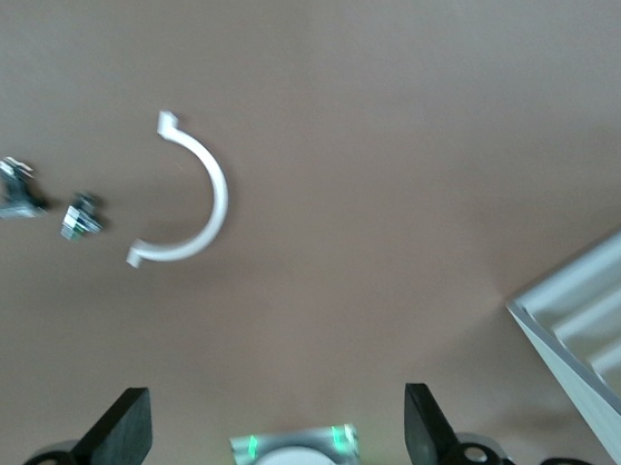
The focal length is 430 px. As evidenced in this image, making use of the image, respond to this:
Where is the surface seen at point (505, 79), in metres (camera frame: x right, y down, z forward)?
(0.229, -0.180, 0.505)

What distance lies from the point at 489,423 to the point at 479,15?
0.58m

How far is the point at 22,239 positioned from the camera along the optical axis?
0.55 metres

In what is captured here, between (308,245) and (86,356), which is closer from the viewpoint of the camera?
(308,245)

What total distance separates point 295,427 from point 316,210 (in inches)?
13.66

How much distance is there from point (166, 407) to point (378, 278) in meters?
0.37

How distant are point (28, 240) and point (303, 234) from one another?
13.88 inches

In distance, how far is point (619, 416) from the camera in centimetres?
40.5

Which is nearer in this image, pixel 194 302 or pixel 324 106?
pixel 324 106

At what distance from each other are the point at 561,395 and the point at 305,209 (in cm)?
49.5

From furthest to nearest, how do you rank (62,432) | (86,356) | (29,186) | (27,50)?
(62,432), (86,356), (29,186), (27,50)

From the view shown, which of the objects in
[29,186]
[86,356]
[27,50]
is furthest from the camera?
[86,356]

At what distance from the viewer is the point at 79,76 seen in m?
0.48

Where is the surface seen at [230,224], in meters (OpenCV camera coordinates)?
(-0.101, -0.011, 0.550)

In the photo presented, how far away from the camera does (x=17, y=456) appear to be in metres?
0.66

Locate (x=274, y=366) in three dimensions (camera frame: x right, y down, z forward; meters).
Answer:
(-0.052, 0.194, 0.622)

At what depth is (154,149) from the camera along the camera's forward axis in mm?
515

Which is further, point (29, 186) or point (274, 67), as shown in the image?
point (29, 186)

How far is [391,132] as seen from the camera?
52.0 centimetres

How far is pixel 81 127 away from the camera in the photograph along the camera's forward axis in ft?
1.65

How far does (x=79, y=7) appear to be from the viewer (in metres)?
0.46

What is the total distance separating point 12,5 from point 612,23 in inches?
26.18

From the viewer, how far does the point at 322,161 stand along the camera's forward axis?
52.8 centimetres
